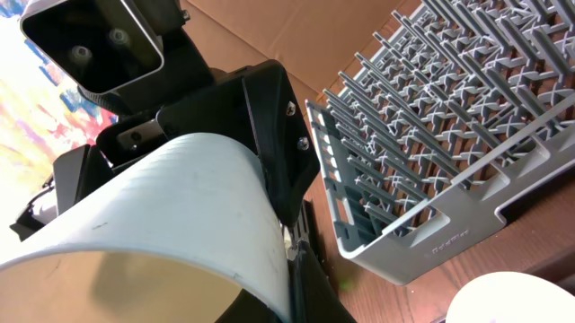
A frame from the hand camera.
> Quick one: depth of the spot at pixel (x=554, y=216)? [cm] A rough figure will do.
29
> What's the straight distance from the spot at pixel (x=380, y=26) over to the spot at pixel (x=486, y=256)? [cm] A rough figure will do.
65
> Guess how far the spot at pixel (x=380, y=26) is from the lens. [cm] A rough figure will do.
78
> What is the distance between the spot at pixel (x=107, y=280) and the spot at pixel (x=325, y=114), measured point to point? [cm] A rough figure will do.
60
